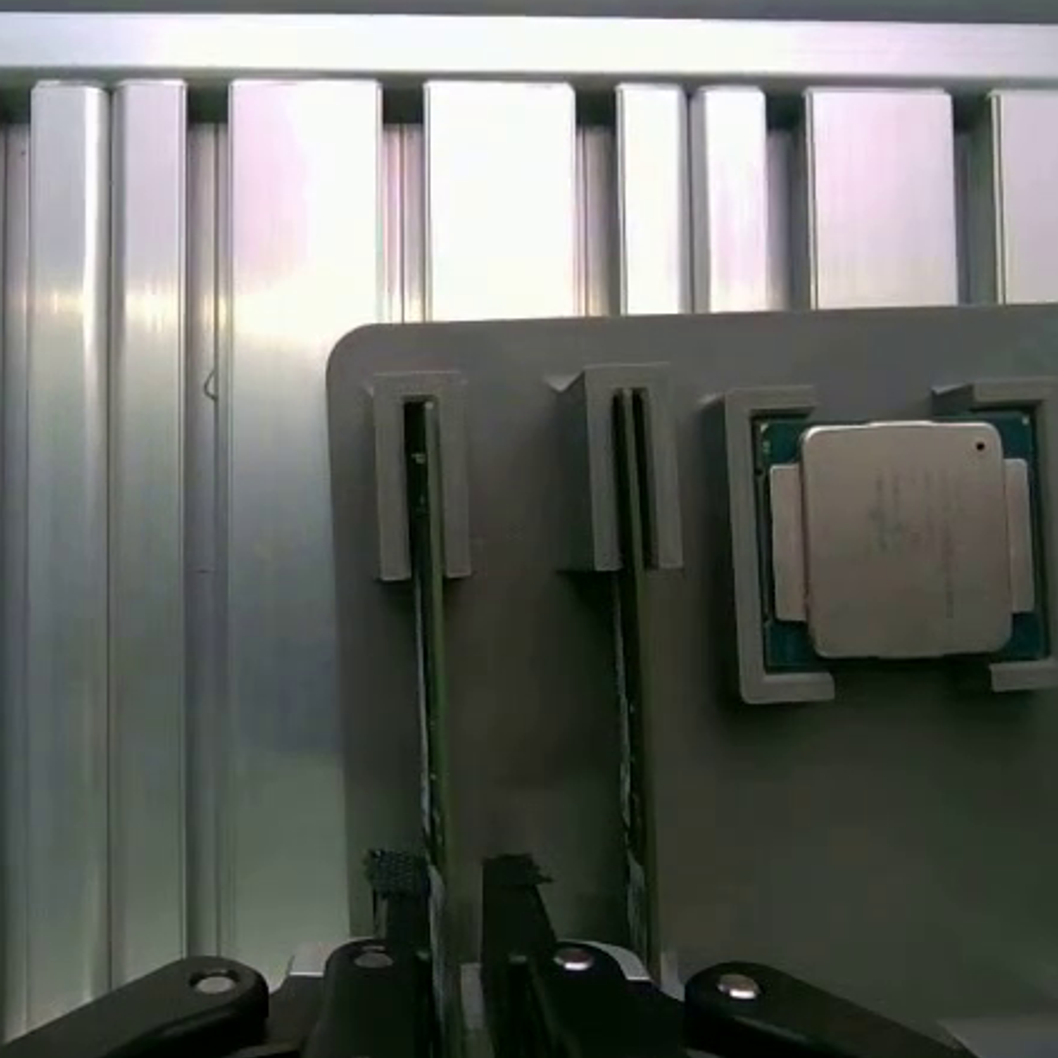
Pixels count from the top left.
The true width of the processor chip is 3.7 cm.
Measured from the camera, the processor chip is 16.9 cm away.
The camera sees the ram at a depth of 15.9 cm.
